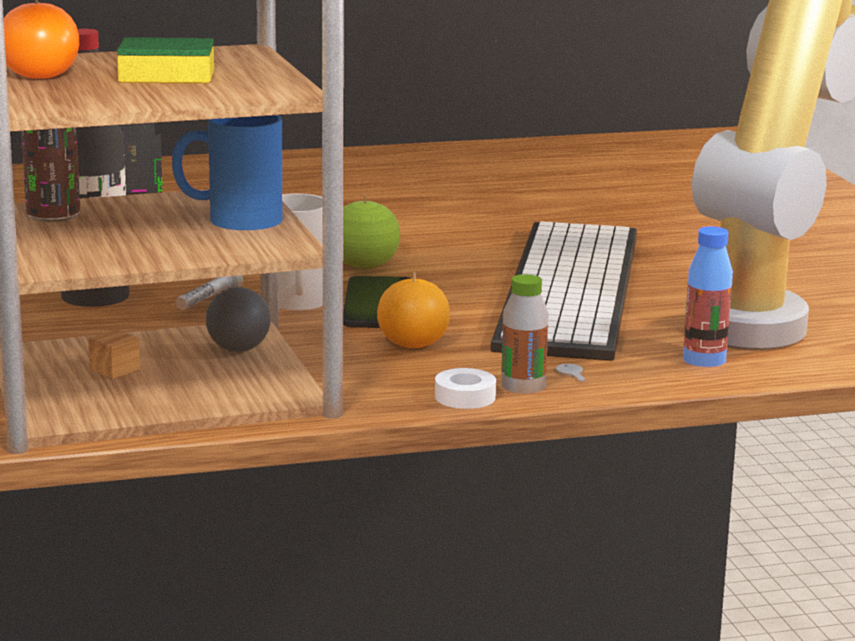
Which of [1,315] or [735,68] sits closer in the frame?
[1,315]

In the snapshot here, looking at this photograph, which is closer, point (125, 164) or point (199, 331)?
point (199, 331)

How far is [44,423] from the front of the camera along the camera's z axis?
5.913 feet

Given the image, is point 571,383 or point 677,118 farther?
point 677,118

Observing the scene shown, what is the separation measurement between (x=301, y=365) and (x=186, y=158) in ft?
2.793

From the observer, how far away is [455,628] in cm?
312.9

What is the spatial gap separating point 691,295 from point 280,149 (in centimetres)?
45.1

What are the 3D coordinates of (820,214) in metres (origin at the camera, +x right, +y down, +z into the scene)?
(0.515, -0.140, 2.524)

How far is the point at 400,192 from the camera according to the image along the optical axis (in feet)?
8.481

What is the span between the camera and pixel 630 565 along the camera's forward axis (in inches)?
125.03

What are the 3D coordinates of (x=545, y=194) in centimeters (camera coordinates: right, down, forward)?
(15.9, -17.0, 259.0)

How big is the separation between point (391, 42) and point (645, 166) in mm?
407

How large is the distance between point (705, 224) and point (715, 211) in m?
0.425

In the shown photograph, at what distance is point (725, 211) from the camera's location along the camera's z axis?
2034mm

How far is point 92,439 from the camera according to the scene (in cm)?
179.1

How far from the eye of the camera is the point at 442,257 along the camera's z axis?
2325 mm

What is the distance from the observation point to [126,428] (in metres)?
1.798
